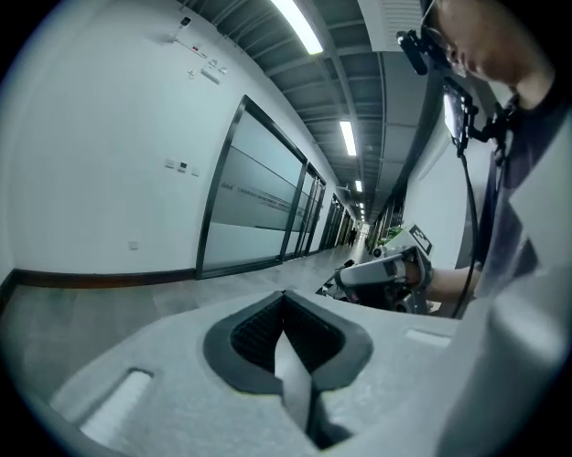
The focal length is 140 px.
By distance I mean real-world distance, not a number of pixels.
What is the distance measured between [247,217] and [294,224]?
1.427 m

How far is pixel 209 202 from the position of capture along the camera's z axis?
1.497 metres

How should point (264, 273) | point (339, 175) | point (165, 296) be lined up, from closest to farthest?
point (165, 296)
point (264, 273)
point (339, 175)

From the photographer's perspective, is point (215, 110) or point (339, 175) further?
point (339, 175)

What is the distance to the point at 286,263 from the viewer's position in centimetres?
323.9

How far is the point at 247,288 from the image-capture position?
1.785m

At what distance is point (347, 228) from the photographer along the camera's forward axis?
15.063 feet

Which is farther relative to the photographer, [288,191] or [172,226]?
[288,191]

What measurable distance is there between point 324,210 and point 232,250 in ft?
11.182

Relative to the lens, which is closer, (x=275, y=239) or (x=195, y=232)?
(x=195, y=232)

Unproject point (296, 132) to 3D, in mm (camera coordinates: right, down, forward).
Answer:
(233, -1969, 2498)

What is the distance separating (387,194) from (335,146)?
2534mm

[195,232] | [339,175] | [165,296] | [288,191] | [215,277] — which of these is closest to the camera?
[165,296]

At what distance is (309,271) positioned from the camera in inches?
122.81

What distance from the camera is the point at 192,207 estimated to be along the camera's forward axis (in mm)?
1364

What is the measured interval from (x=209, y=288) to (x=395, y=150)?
3.855 meters

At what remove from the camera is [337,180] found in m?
5.117

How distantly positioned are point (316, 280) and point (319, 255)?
2.034 meters

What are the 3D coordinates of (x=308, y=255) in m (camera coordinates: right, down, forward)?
(0.739, 0.874, 4.393)

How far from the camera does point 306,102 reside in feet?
6.661

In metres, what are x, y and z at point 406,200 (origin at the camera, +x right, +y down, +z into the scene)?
(3.144, -0.710, 2.908)

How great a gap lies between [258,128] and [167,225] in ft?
6.023

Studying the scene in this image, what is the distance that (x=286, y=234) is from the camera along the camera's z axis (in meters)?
3.115
